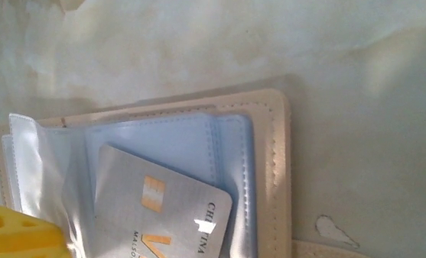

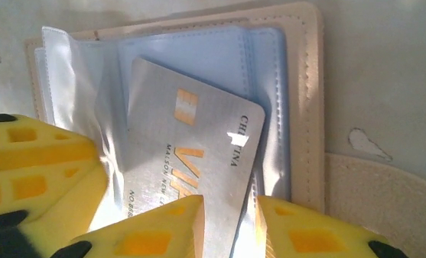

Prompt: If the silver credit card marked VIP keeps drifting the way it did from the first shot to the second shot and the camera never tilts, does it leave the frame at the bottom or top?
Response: Top.

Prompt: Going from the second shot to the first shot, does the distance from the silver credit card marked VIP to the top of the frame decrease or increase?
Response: Increase.

